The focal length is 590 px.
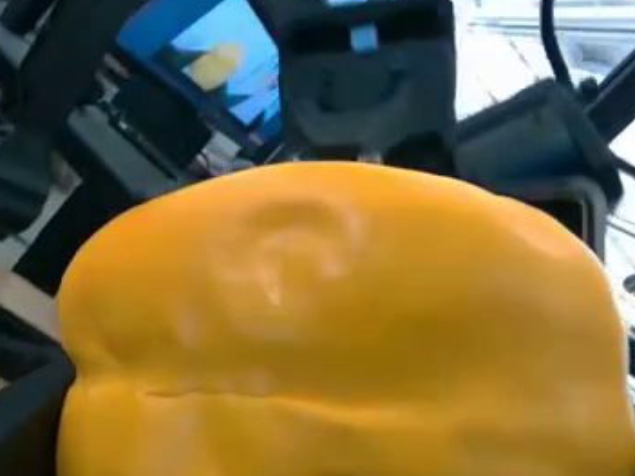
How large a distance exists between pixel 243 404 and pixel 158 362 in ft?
0.043

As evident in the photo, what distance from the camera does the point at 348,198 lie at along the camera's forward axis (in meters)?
0.074

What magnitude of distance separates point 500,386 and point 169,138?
1.004 m

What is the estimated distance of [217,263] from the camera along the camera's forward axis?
2.89 inches

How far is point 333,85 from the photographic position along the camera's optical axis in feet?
0.685

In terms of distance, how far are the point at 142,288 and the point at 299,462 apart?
0.030 metres

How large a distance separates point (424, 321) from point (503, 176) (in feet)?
0.770

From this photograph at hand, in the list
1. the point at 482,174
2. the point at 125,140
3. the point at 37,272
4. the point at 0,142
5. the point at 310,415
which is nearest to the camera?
the point at 310,415

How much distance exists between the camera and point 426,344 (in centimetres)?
6.9

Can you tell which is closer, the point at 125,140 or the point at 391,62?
the point at 391,62

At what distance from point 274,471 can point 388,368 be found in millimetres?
18

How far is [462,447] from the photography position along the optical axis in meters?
0.066

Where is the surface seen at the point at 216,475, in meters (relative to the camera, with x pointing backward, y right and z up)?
(-0.067, -0.012, -0.028)

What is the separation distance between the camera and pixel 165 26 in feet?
2.625

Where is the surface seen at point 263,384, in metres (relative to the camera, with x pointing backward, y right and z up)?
(-0.070, -0.007, -0.018)

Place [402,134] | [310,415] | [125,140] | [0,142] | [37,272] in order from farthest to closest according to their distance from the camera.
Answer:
1. [125,140]
2. [37,272]
3. [0,142]
4. [402,134]
5. [310,415]

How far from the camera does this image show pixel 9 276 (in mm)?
604

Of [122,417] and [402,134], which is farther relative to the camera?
[402,134]

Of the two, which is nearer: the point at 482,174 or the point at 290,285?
the point at 290,285

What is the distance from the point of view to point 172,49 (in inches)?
33.51

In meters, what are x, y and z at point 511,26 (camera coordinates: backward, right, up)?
(-4.083, 1.239, 1.370)

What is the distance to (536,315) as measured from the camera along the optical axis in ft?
0.230

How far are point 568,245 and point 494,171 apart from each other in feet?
0.731
